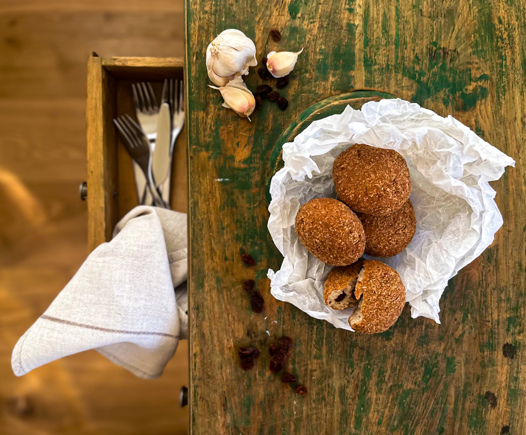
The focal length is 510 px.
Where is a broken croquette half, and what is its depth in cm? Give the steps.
Pixel: (377, 298)
Endpoints: (370, 333), (383, 263)
Apparent size = √((383 − 370)² + (333 − 263)²) = 71 px
Actual size ≈ 6.5 cm
Depth = focal length × actual size ÷ apparent size = 510 × 6.5 ÷ 71 = 46.7 cm
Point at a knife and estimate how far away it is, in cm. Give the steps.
Pixel: (163, 152)
Endpoints: (164, 103), (166, 204)
Apparent size = √((166 − 164)² + (204 − 103)²) = 101 px
Actual size ≈ 12.3 cm
Depth = focal length × actual size ÷ apparent size = 510 × 12.3 ÷ 101 = 62.1 cm
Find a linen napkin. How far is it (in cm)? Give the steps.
Pixel: (120, 299)
Endpoints: (17, 375), (186, 236)
Apparent size = √((186 − 17)² + (375 − 236)²) = 219 px
Actual size ≈ 23.0 cm
Depth = focal length × actual size ÷ apparent size = 510 × 23.0 ÷ 219 = 53.6 cm
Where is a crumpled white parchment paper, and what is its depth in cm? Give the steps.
Pixel: (431, 197)
Endpoints: (271, 235), (513, 161)
Apparent size = √((513 − 271)² + (235 − 161)²) = 253 px
Actual size ≈ 24.0 cm
Depth = focal length × actual size ÷ apparent size = 510 × 24.0 ÷ 253 = 48.4 cm
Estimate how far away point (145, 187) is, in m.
0.631
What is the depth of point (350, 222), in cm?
44.2
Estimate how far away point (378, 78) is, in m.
0.515
